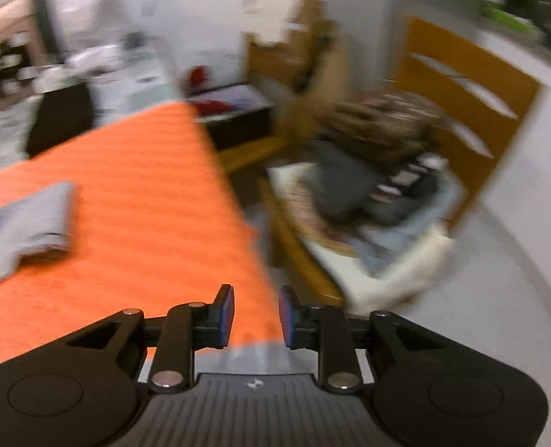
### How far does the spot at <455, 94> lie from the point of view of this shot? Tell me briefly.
About 56.8 cm.

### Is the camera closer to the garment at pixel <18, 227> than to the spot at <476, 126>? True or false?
true

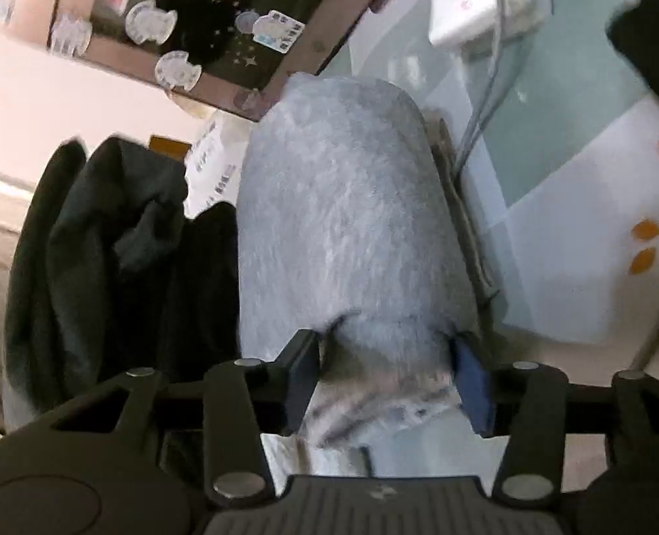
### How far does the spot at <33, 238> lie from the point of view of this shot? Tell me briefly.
About 20.0 cm.

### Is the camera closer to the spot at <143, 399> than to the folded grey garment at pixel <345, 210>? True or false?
true

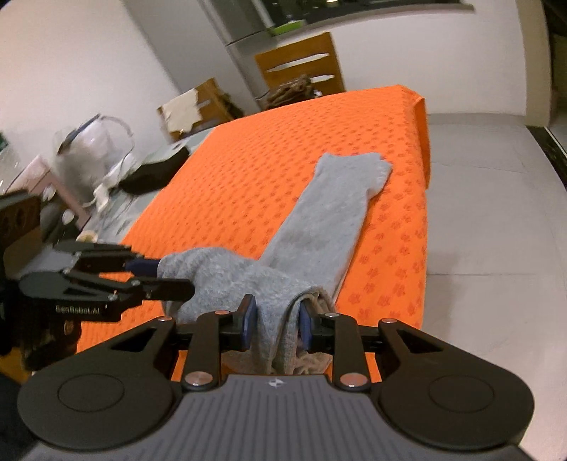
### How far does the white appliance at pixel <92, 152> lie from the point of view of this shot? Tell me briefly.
About 74.0 cm.

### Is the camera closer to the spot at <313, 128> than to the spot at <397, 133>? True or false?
false

